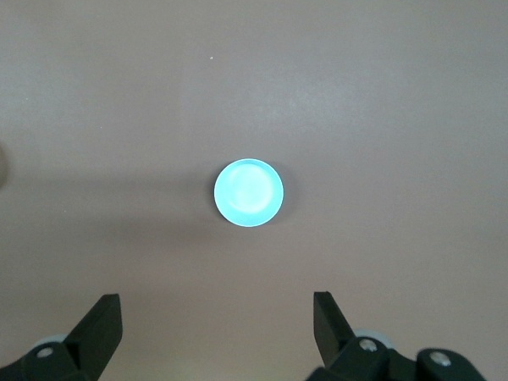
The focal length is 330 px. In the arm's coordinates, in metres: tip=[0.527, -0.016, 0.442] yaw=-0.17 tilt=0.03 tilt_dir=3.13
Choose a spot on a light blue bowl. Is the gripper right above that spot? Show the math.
Light blue bowl: pixel (249, 190)
Going straight down, the gripper lands at: (238, 182)
Offset right in the picture ≈ 0.020 m
Offset up in the picture ≈ -0.016 m
Picture right, in the arm's axes = (cos(yaw), sin(yaw)) = (cos(-0.17), sin(-0.17)) = (0.986, -0.169)
Picture up, in the arm's axes = (-sin(yaw), cos(yaw)) = (0.169, 0.986)
Move = offset right × picture right + offset up × picture up = 0.020 × (0.986, -0.169) + (-0.016) × (0.169, 0.986) = (0.017, -0.019) m
New position = tip + move = (0.527, -0.016) + (0.017, -0.019) = (0.544, -0.035) m
Length of the move = √(0.017² + (-0.019)²) = 0.025 m
Lined up (within 0.02 m)? 0.025 ≥ 0.02, so no
